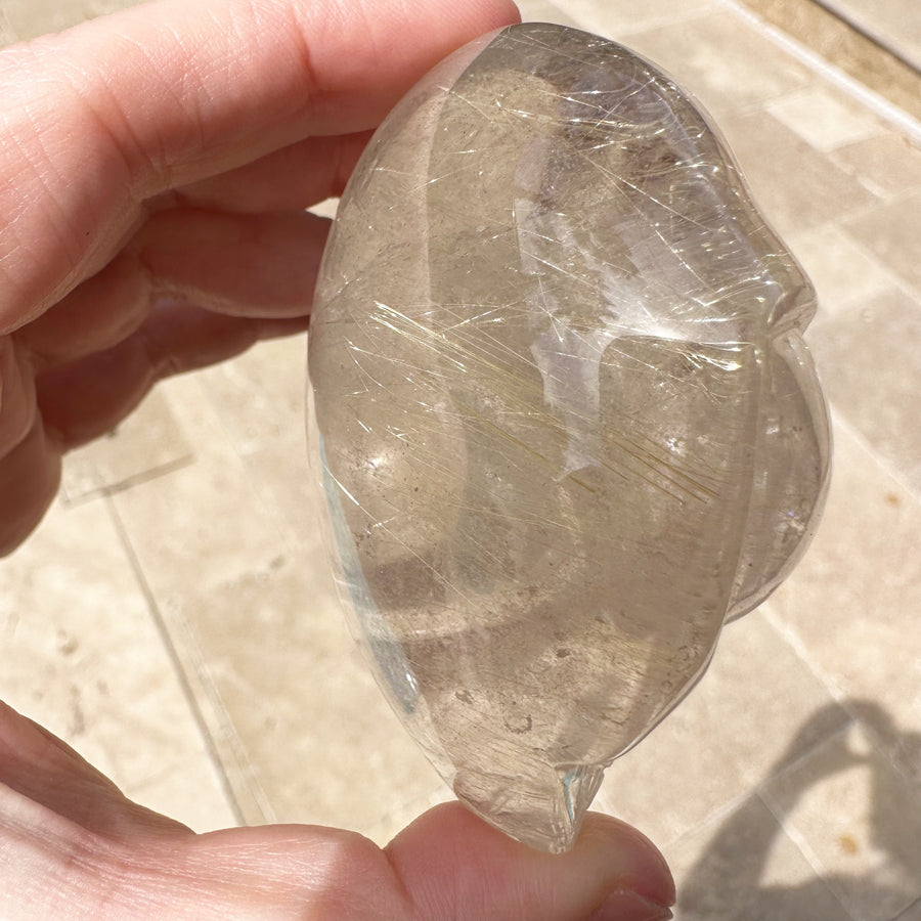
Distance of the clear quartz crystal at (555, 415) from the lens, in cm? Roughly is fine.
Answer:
about 14 centimeters
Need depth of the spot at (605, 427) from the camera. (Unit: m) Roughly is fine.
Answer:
about 0.14 meters
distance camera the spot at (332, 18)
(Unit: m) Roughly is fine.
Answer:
about 0.17 meters
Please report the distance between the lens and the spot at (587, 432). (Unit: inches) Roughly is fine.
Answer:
about 6 inches
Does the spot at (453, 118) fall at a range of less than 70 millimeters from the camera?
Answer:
nope
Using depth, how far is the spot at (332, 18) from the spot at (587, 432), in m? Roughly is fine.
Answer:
about 0.07 meters
